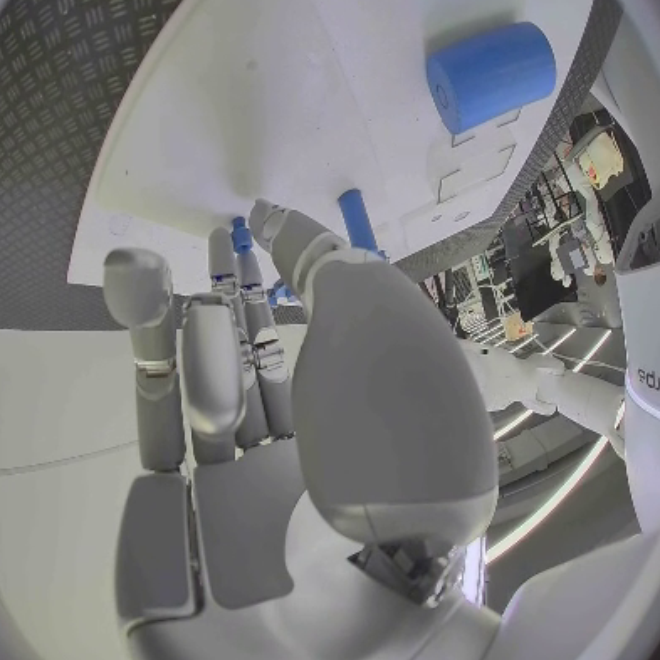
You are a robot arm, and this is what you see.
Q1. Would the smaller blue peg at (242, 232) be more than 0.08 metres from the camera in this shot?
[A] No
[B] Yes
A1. B

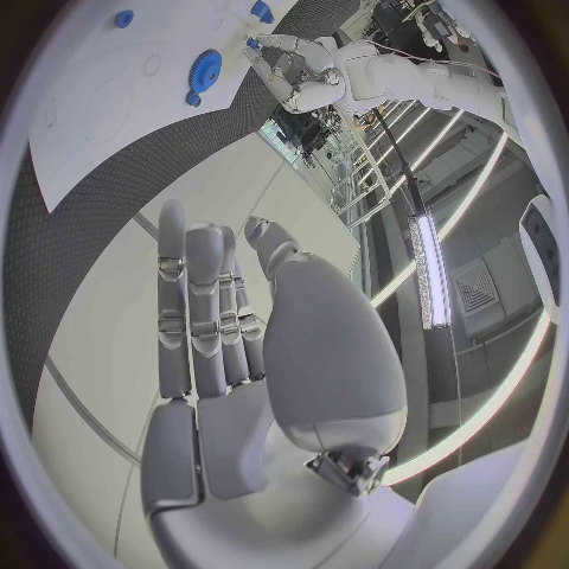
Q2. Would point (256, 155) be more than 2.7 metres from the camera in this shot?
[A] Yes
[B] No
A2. B

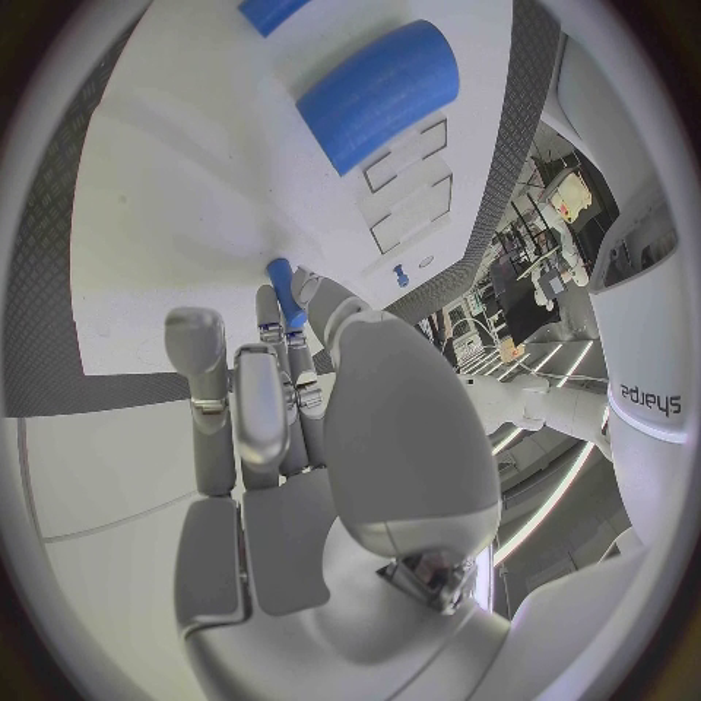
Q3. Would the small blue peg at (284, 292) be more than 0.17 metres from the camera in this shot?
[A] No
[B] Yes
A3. A

